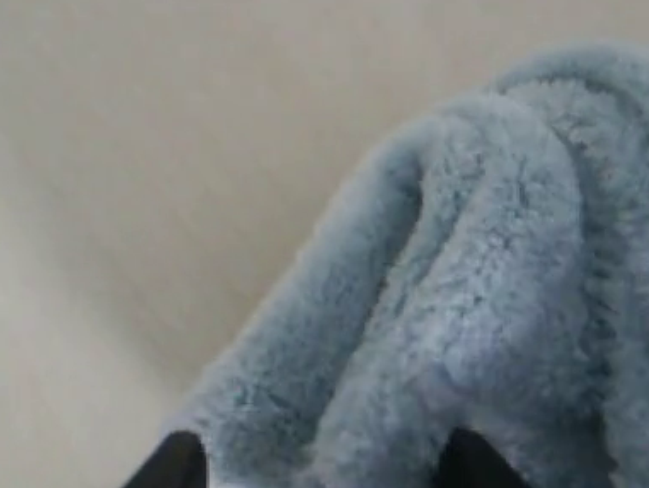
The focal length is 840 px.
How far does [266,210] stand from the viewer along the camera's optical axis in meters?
0.17

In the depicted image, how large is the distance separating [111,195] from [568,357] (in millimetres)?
91

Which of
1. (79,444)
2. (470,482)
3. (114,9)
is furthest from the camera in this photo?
(114,9)

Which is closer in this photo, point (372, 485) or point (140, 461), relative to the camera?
point (372, 485)

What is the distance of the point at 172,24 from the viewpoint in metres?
0.18

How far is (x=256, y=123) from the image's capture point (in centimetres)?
17.6

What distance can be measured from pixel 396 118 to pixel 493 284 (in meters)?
0.08

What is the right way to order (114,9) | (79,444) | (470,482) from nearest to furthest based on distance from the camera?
(470,482) < (79,444) < (114,9)

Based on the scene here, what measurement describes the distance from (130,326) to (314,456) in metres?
0.06

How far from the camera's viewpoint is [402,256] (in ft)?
0.40

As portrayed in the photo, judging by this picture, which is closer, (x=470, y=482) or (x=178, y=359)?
(x=470, y=482)

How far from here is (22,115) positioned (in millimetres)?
164

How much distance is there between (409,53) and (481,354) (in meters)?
0.10

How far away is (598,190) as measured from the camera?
127 mm

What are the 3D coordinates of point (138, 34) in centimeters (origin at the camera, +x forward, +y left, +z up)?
(17.6, 3.8, 4.3)

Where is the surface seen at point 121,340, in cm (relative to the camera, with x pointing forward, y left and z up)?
(15.6, 3.8, -1.8)

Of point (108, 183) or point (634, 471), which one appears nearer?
point (634, 471)

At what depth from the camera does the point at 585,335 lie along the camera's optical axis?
12.5cm

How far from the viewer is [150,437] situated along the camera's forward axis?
152mm

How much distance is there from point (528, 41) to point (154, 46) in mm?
88

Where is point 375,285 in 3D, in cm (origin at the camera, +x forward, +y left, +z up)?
(12.2, -0.7, -0.6)

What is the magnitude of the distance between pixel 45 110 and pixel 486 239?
9.5 cm

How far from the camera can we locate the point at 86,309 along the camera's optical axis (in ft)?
0.51
